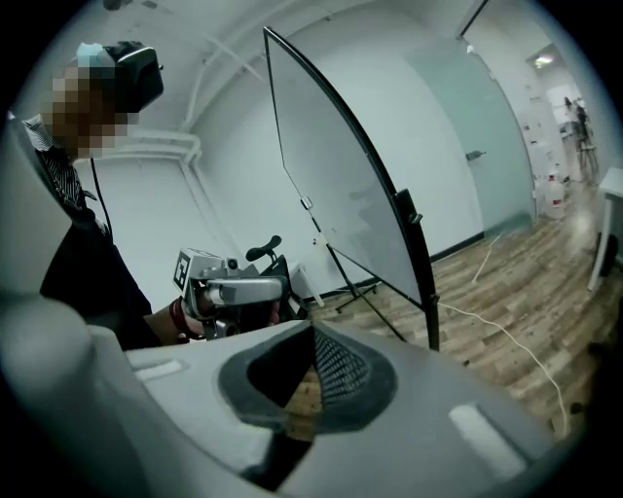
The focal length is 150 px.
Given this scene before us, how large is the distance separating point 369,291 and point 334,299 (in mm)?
484

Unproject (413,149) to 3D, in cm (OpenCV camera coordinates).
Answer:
(105.2, -102.9, 118.3)

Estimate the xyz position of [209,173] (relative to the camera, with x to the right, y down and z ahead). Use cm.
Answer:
(-155.8, -112.9, 183.0)

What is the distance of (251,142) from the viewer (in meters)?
1.583

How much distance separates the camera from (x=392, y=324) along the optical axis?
123.1cm

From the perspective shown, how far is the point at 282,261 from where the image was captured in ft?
4.584

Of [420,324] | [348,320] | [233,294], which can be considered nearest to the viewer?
[233,294]

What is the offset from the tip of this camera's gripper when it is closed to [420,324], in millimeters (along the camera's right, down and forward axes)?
(988, 647, 966)

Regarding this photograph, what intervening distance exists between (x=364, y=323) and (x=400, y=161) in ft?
5.688

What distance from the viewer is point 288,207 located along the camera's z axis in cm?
175.1

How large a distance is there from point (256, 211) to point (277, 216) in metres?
0.319

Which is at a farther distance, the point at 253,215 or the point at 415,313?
the point at 253,215

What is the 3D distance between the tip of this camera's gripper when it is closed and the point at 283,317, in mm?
1307

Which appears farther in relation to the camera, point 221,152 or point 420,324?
point 221,152

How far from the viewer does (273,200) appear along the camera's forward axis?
1.764 meters

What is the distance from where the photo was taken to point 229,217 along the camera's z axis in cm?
197.4

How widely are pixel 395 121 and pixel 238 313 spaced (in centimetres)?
196.3

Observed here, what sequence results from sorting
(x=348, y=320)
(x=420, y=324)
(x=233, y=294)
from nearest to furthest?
(x=233, y=294), (x=420, y=324), (x=348, y=320)

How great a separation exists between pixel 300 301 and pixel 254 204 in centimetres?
134.4

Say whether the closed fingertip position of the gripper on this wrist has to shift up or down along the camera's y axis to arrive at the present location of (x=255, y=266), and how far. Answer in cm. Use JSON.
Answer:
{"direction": "down", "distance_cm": 20.6}

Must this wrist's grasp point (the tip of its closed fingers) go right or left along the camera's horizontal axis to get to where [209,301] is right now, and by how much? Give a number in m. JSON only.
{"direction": "left", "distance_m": 0.116}

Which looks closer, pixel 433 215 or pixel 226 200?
pixel 433 215

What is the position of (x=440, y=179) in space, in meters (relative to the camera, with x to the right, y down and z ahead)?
(1.382, -0.738, 1.200)

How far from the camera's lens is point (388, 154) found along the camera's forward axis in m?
1.266

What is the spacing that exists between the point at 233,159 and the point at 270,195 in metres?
0.793

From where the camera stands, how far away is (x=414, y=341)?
3.189 ft

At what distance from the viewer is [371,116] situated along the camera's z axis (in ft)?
3.843
